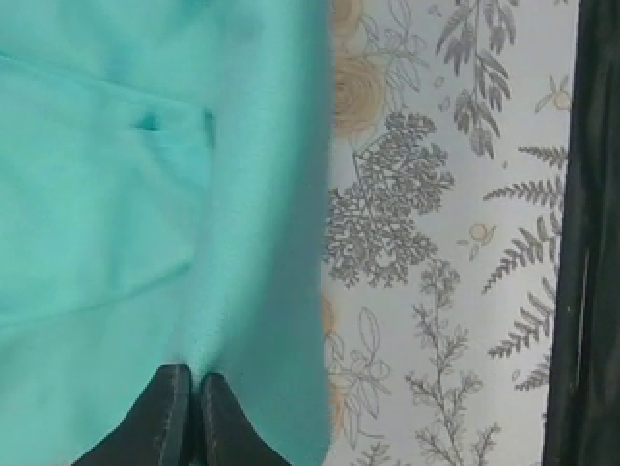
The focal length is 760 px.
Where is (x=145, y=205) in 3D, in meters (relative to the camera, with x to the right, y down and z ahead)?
(-0.073, -0.012, 0.335)

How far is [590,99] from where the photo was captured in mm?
379

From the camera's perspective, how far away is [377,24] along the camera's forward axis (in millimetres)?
370

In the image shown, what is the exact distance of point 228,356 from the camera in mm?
146

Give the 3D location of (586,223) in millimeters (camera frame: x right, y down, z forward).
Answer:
(126, -4, 372)

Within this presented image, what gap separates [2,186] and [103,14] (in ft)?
0.296

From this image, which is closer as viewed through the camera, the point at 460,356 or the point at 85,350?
the point at 85,350

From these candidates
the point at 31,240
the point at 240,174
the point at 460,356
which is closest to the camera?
the point at 240,174

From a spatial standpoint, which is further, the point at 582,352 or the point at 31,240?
the point at 582,352

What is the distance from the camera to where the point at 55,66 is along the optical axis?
13.28 inches

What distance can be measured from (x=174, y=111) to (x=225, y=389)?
0.757 ft

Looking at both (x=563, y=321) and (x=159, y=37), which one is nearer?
(x=159, y=37)

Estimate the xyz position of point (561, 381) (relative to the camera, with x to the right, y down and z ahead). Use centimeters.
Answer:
(11.4, 6.9, 36.3)

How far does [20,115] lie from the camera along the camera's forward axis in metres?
0.334

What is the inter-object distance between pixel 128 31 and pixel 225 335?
0.770ft

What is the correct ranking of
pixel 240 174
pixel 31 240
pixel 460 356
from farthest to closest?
pixel 460 356
pixel 31 240
pixel 240 174

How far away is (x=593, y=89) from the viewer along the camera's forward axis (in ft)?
1.247

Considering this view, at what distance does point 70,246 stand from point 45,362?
5.4 centimetres

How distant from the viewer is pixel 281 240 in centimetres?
14.9

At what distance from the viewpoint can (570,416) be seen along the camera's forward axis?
36.1 centimetres

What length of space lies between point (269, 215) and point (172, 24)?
0.735ft

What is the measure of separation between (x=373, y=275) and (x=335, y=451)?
82mm

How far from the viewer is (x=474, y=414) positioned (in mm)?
355
